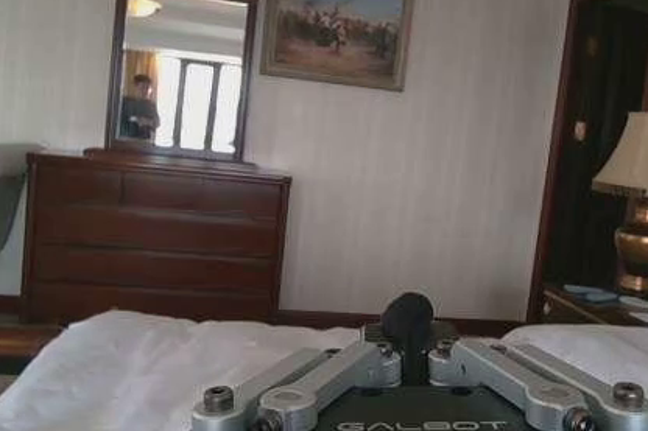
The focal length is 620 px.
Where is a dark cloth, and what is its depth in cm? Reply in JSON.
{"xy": [134, 106], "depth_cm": 317.3}
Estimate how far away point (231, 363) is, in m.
1.197
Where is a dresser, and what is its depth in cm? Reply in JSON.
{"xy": [158, 235], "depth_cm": 282.7}
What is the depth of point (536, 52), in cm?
365.6
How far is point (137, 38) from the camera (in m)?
3.141
